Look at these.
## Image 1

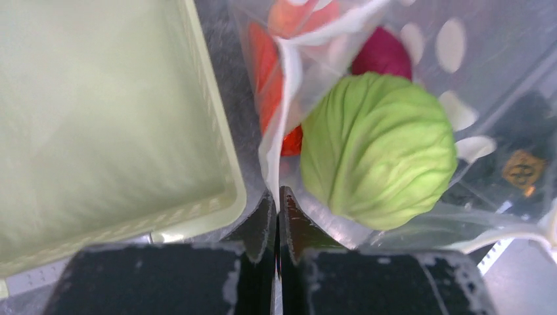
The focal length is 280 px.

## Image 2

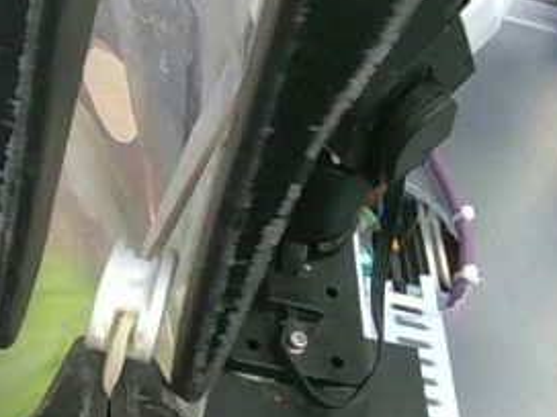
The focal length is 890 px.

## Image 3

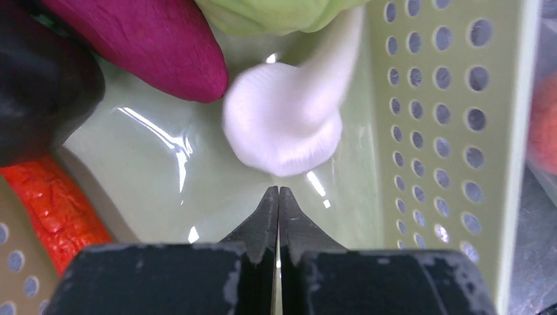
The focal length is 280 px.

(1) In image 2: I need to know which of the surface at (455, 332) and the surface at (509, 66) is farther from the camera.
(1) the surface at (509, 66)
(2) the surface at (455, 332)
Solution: (1) the surface at (509, 66)
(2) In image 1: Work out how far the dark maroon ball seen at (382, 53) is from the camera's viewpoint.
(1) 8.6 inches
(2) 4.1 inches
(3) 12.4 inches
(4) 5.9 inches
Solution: (1) 8.6 inches
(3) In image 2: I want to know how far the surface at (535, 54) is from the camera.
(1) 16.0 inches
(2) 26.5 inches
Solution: (2) 26.5 inches
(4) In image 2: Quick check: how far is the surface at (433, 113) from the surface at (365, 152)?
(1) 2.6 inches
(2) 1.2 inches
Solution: (2) 1.2 inches
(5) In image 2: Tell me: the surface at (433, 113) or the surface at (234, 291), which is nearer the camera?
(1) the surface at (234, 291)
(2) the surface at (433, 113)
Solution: (1) the surface at (234, 291)
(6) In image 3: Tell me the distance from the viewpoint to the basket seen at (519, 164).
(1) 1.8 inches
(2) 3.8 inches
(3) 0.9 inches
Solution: (2) 3.8 inches
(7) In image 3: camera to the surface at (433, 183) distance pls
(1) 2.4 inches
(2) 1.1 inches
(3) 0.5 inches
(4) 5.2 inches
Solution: (4) 5.2 inches
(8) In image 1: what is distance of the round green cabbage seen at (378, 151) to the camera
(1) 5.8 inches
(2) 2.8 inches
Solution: (1) 5.8 inches
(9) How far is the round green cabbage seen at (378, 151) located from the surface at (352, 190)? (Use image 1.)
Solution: 1.1 inches
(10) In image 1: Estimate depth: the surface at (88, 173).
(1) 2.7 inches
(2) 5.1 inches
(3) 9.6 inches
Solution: (3) 9.6 inches
